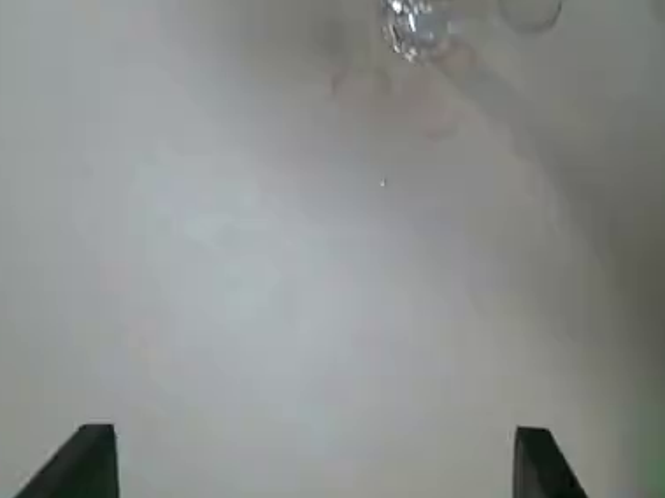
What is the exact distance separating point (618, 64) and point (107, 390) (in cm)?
50.1

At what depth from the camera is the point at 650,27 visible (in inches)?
20.99

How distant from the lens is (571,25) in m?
0.53

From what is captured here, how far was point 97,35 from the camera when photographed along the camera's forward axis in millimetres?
501

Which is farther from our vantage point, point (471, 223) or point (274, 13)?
point (471, 223)

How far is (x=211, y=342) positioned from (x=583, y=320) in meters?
0.33

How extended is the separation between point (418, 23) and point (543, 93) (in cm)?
11.7

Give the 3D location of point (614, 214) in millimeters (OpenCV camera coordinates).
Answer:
(243, -29, 575)

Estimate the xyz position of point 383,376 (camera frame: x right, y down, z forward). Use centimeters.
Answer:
(4.5, 11.1, 59.9)

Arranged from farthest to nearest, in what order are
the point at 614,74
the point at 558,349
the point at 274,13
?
the point at 558,349 > the point at 614,74 > the point at 274,13

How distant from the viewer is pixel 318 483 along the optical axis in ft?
2.05

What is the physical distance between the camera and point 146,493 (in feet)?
2.01

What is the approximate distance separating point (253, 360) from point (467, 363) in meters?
0.19

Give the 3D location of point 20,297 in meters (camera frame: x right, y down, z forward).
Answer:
(-0.249, 0.038, 0.552)

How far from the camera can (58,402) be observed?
1.905ft

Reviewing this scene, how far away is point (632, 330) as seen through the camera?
0.61m

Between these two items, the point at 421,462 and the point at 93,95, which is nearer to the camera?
the point at 93,95

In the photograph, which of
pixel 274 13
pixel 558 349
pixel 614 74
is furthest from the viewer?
pixel 558 349

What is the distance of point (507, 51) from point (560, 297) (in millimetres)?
217

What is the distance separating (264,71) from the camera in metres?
0.52

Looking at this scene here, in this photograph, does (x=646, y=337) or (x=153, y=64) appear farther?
(x=646, y=337)

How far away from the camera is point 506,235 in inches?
22.53

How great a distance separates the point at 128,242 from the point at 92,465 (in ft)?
1.42
